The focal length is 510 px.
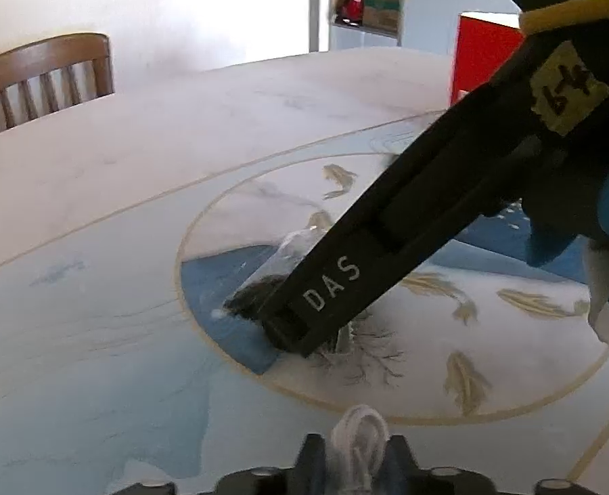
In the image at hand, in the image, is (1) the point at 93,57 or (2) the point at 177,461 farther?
(1) the point at 93,57

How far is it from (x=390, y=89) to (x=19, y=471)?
497 millimetres

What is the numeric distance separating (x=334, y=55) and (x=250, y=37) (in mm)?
742

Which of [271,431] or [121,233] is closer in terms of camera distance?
[271,431]

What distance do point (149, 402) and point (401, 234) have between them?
130 millimetres

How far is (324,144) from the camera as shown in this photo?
0.398m

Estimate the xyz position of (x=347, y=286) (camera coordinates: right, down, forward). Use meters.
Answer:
(0.010, 0.009, 0.118)

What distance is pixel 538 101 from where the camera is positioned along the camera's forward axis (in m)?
0.090

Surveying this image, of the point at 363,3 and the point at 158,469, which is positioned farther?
the point at 363,3

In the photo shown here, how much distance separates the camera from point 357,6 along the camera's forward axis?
284.7 cm

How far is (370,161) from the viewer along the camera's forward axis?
0.370 m

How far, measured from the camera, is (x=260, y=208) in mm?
312

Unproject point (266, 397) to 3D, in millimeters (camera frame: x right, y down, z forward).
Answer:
(-15, 57, 188)

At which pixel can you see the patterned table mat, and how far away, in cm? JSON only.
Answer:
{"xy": [21, 336], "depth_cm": 22.0}

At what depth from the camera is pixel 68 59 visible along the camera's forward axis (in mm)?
990

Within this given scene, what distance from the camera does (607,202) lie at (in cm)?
9.7

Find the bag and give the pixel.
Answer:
(252, 299)

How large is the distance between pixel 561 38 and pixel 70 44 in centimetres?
114.3

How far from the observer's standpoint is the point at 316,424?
0.577 ft
